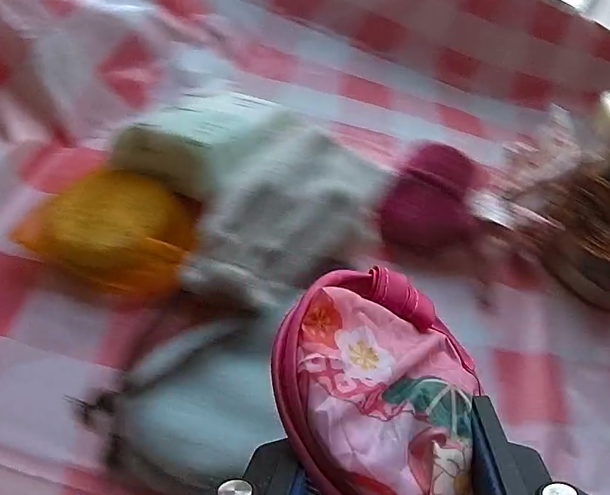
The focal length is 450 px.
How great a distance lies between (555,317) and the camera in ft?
0.966

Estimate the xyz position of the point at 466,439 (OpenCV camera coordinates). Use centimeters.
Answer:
(3.5, 4.3, 9.0)

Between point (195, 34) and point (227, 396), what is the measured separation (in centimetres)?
36.8

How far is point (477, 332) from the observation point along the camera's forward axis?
0.271 metres

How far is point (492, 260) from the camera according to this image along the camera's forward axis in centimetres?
32.2

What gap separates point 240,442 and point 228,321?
0.187ft

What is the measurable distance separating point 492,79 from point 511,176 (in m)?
0.259

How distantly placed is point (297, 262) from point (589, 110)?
544mm

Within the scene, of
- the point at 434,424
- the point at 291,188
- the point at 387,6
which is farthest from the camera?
the point at 387,6

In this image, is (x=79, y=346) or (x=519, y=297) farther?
(x=519, y=297)

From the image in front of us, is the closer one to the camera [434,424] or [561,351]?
[434,424]

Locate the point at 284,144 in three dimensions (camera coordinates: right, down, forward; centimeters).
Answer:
(-1.4, -6.3, 27.6)

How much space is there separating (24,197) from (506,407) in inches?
13.36

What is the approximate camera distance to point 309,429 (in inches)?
3.43

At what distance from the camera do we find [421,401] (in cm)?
9.4

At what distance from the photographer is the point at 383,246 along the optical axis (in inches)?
12.09

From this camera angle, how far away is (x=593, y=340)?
287mm

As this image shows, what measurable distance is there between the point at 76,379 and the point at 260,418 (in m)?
0.100

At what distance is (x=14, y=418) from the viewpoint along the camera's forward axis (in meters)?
0.181

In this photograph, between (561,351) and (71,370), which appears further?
(561,351)

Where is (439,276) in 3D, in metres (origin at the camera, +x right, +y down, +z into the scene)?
(0.091, 0.019, 0.298)

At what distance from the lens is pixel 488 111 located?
20.38 inches

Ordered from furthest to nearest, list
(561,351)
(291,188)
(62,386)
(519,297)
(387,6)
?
(387,6)
(519,297)
(561,351)
(291,188)
(62,386)
